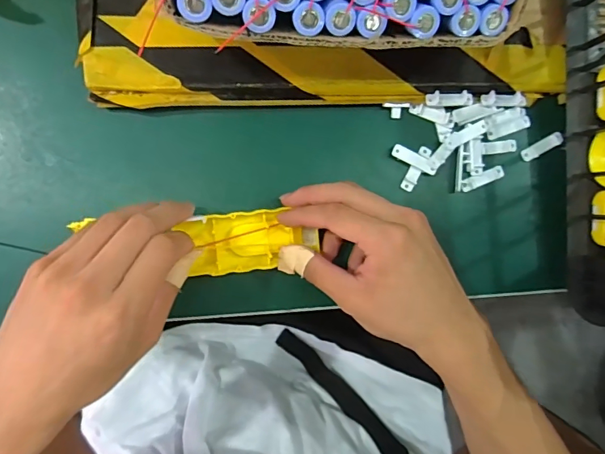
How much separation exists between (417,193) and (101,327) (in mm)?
233

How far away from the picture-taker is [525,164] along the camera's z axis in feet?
1.137

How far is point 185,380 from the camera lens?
0.491 metres

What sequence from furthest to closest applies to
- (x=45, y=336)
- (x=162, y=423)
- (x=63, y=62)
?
(x=162, y=423) → (x=63, y=62) → (x=45, y=336)

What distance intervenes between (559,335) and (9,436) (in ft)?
4.019

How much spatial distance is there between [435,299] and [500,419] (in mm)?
106

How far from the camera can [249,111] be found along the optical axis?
0.328m

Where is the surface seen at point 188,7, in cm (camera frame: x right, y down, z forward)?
(-6.1, -11.8, 24.3)

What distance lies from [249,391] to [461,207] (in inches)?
11.90

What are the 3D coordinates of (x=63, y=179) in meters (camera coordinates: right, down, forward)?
(-0.168, -0.033, 0.324)

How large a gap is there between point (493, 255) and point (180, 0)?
0.925 feet

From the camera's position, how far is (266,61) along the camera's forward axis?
1.044 feet

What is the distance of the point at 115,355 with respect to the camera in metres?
0.241

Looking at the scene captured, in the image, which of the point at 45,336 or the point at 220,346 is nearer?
the point at 45,336

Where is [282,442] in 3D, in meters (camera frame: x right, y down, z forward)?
(-0.019, 0.210, 0.434)

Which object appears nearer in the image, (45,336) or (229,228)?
(45,336)

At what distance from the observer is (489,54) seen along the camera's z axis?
1.061 feet

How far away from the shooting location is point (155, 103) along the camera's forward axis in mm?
320

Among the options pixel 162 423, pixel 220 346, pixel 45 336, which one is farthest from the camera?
pixel 220 346

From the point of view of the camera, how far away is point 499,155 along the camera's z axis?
344 mm

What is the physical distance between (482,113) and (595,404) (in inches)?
47.44

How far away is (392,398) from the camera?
1.612 ft
